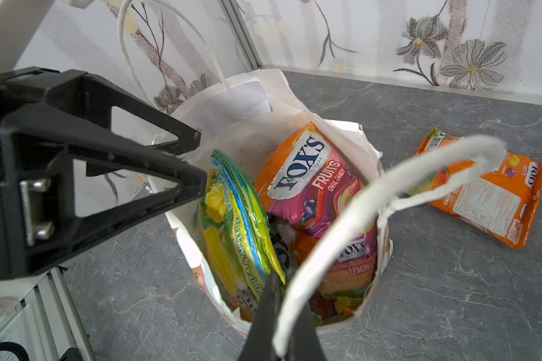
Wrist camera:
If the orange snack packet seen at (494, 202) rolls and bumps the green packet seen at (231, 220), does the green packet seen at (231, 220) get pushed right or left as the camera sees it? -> Left.
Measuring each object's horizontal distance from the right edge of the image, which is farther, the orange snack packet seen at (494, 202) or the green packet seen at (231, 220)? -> The green packet.
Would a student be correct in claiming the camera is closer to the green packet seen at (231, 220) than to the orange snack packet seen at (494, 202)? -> Yes.
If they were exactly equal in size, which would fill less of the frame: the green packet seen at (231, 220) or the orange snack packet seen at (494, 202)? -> The orange snack packet.
